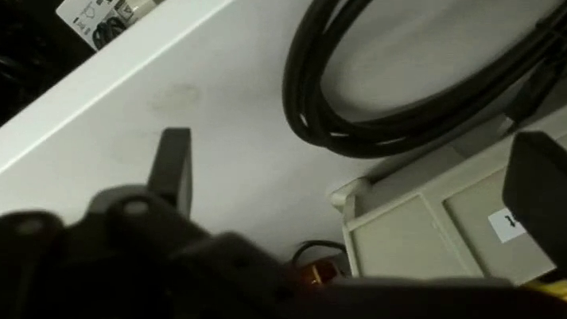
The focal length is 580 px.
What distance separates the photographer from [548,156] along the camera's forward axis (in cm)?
14.7

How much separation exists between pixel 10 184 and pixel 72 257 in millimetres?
115

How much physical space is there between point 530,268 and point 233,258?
0.182 metres

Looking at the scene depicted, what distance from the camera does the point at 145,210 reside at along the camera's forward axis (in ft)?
0.370

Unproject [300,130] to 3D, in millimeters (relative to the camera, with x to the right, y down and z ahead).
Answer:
(7, -12, 233)

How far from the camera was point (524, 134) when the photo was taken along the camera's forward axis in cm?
16.0

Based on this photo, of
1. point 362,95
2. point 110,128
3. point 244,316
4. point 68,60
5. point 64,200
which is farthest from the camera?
point 68,60

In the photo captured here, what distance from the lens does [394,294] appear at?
9.5 centimetres

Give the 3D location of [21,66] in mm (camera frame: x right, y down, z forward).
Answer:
(-190, -67, 407)

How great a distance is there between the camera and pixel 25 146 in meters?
0.195

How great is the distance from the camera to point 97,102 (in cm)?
18.8

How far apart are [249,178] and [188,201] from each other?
0.141 metres

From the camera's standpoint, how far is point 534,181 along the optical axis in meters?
0.153

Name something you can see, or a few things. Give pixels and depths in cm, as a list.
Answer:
- gray box (420, 238): 26.1 cm
- coil (313, 87): 21.2 cm

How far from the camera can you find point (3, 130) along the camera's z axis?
0.660 feet

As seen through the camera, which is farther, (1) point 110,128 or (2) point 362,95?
(2) point 362,95

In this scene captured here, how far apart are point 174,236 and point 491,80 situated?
0.702 feet

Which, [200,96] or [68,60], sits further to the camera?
[68,60]
